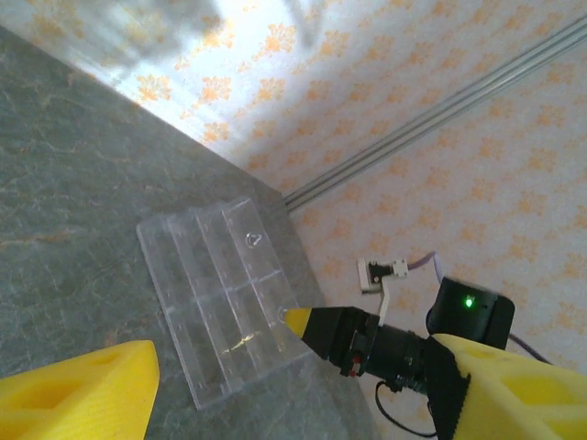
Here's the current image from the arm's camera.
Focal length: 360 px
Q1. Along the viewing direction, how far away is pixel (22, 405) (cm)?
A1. about 6.4 cm

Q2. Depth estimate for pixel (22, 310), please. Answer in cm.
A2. about 25.6 cm

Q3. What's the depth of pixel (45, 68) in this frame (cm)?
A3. about 39.9 cm

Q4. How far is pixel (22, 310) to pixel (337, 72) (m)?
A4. about 0.566 m

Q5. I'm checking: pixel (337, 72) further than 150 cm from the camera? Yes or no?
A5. no

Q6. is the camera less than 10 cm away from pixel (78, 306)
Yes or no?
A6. no

